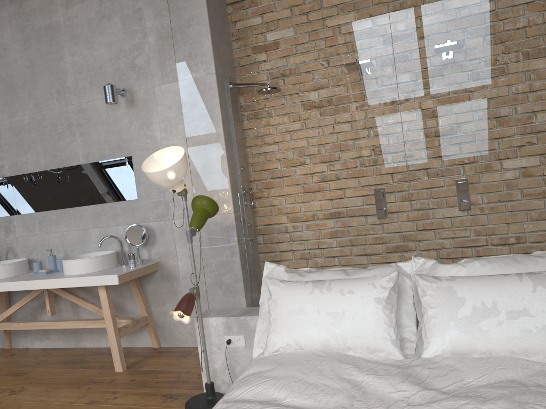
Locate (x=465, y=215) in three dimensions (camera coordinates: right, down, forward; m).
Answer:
(1.08, 0.06, 2.67)

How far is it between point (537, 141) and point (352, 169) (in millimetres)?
995

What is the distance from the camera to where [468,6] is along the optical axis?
2.58 metres

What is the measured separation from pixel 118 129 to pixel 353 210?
233 centimetres

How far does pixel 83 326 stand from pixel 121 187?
1241mm

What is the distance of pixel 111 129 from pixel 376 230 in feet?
8.38

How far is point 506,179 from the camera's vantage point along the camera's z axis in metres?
2.58

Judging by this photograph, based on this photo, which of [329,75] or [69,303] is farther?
[69,303]

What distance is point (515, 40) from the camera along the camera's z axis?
2.52 meters

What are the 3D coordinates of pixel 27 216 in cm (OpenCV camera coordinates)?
(-235, 11, 453)

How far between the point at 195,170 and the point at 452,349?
6.30 feet

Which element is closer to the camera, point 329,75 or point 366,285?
point 366,285

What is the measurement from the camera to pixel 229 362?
300 cm

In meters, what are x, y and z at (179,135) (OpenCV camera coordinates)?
(-0.78, -0.58, 3.93)

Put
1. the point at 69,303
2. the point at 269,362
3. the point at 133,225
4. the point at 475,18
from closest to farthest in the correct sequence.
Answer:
the point at 269,362 < the point at 475,18 < the point at 133,225 < the point at 69,303

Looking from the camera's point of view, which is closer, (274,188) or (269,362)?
(269,362)

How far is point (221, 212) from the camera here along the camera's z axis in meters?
3.16

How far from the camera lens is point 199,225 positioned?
290 cm

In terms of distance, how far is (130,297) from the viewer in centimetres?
421

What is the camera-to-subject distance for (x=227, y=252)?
10.4 feet

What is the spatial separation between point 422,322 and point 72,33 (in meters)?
3.77

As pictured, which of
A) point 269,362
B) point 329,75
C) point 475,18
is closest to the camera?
point 269,362

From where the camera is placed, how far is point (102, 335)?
4.35 metres
